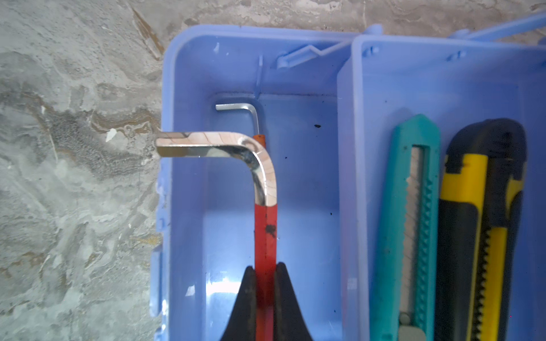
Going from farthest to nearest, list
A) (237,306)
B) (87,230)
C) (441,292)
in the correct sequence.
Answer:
(87,230)
(441,292)
(237,306)

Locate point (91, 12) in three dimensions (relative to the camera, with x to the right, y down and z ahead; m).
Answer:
(-0.157, -0.136, 0.177)

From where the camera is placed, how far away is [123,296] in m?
0.17

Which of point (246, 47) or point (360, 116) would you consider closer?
point (360, 116)

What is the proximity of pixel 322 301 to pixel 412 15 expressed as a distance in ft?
0.93

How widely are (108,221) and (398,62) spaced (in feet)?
0.79

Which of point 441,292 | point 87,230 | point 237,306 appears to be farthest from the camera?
point 87,230

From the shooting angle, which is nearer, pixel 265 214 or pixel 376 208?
pixel 265 214

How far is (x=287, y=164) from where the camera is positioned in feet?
0.59

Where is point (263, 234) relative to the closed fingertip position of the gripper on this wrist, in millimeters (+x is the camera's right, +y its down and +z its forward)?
(2, -22, -10)

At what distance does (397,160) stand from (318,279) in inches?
5.03

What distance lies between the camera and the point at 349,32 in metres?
0.19

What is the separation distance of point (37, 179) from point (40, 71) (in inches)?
3.61

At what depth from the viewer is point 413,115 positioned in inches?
4.37

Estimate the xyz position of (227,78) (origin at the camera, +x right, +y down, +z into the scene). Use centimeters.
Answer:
(-2.6, -6.6, 15.2)

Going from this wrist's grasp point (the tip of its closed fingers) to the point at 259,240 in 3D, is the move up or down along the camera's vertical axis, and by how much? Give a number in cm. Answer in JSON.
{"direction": "up", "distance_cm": 2.0}

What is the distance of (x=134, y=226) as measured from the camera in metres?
0.17

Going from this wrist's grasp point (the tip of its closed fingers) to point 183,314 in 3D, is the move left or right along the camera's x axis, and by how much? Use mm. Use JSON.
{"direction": "left", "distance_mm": 48}

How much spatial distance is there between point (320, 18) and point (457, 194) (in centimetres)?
18.4

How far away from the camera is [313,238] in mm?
179

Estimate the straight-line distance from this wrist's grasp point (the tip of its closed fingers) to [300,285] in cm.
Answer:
10.4

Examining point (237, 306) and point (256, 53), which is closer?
point (237, 306)

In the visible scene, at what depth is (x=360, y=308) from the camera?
8.1 centimetres

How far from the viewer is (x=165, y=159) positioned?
104 mm

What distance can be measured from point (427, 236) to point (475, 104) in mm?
79

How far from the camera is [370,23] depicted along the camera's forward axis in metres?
0.20

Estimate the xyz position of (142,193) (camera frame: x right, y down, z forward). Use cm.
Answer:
(-10.6, 2.2, 17.3)
